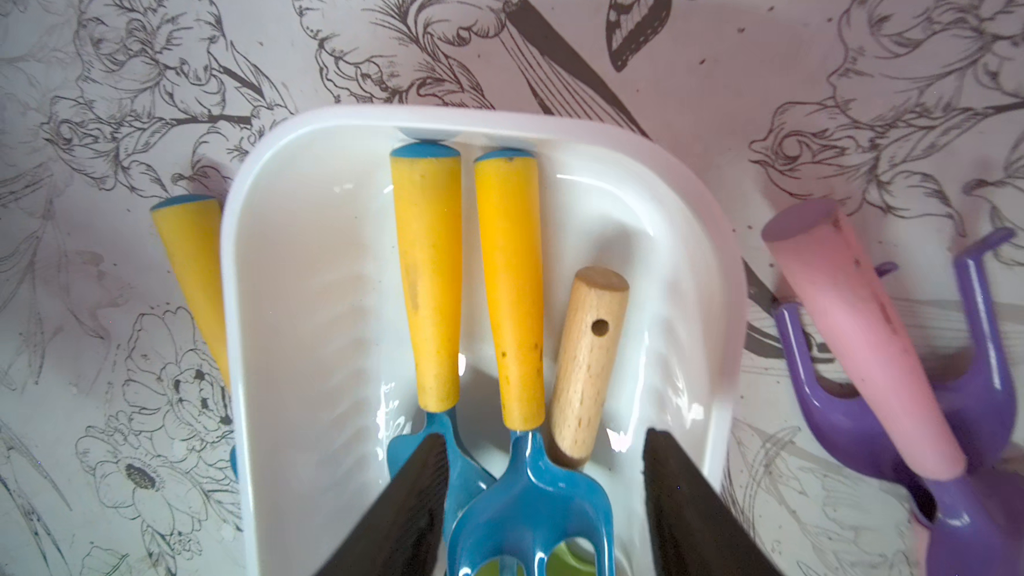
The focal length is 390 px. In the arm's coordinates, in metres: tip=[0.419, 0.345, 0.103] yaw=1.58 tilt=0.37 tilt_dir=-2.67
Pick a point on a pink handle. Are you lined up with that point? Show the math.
Pink handle: pixel (808, 237)
Going straight down, the gripper lands at: (574, 350)
Error right in the picture ≈ 0.076 m
Error up in the picture ≈ 0.045 m
Picture right, in the arm's axes = (cos(yaw), sin(yaw)) = (cos(1.58), sin(1.58)) = (-0.009, 1.000)
Picture up, in the arm's axes = (-sin(yaw), cos(yaw)) = (-1.000, -0.009)
Move = error right × picture right + error up × picture up = 0.076 × (-0.009, 1.000) + 0.045 × (-1.000, -0.009) = (-0.046, 0.076) m
New position = tip + move = (0.419, 0.345) + (-0.046, 0.076) = (0.373, 0.421) m
Distance to move = √((-0.046)² + 0.076²) = 0.089 m
Lined up (within 0.02 m)? 0.089 ≥ 0.02, so no
